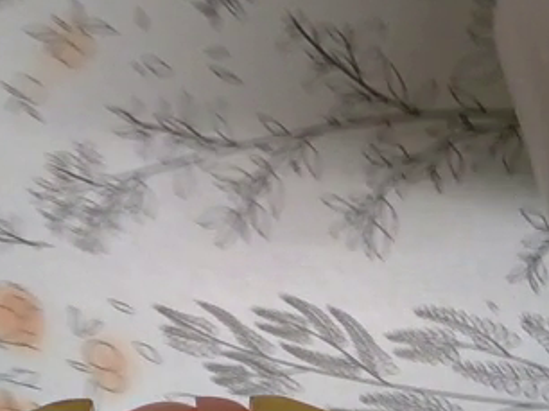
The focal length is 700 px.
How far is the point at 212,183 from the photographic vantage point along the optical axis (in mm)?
142

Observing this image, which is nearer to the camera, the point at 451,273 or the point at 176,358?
the point at 451,273

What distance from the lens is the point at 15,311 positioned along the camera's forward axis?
165 millimetres

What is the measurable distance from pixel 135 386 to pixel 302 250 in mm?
55

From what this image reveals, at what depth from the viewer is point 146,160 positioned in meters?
0.14

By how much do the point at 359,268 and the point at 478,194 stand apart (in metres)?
0.03

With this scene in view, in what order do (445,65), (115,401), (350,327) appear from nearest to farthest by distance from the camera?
(445,65) → (350,327) → (115,401)

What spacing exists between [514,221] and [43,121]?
9.5 centimetres

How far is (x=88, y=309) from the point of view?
16.0cm

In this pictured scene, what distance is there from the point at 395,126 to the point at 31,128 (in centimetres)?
7.7

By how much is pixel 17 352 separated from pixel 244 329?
0.200ft

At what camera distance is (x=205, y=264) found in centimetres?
14.8

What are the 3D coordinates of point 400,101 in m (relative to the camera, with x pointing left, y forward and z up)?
(-0.022, 0.129, 0.019)

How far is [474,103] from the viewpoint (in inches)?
4.97

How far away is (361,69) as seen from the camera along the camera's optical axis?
12.9 cm

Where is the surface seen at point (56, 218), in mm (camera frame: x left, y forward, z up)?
(49, 154, -3)

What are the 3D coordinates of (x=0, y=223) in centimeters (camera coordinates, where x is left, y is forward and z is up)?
(6.4, 15.8, -0.4)

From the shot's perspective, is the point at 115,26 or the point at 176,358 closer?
the point at 115,26

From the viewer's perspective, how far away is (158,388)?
16.2 centimetres

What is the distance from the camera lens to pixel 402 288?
0.14m

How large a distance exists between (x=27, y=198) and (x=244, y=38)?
0.06m

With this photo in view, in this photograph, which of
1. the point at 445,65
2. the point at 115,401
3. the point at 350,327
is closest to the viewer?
the point at 445,65

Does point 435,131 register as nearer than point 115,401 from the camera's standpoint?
Yes
